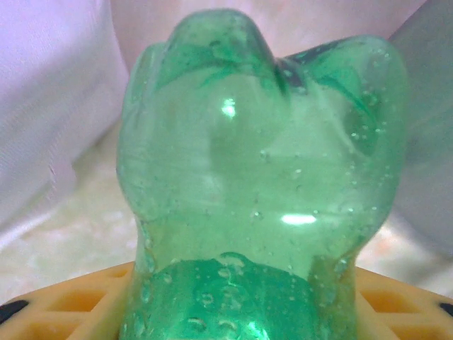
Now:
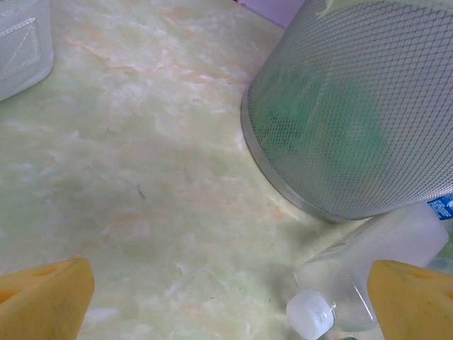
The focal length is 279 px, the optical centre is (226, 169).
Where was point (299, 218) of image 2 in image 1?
[409, 252]
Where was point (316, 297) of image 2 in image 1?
out of view
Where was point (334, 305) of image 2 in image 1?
out of view
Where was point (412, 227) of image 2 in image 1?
out of view
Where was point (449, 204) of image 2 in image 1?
out of view
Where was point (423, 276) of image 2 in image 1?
on the gripper
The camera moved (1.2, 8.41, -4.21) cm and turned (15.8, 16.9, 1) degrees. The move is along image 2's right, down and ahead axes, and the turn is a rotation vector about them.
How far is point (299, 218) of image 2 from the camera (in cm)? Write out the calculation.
Match in image 1: (409, 252)
Lens distortion: small
Without the rotation = (409, 252) rotated by (-15.8, -16.9, -1) degrees = (323, 324)
Disparity in y = 324 - 218 = 106 px
Pixels from centre = 324 - 169 = 155 px
Depth = (focal length * move down - pixels from centre * move ahead) / disparity = (279 * 8.41 - 155 * (-4.21)) / 106 = (2346.39 - (-652.55)) / 106 = 2998.94 / 106 = 28.3 cm
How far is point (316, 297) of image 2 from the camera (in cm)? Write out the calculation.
Match in image 1: out of view, so can't triangulate
Estimated depth ~ 20.0 cm
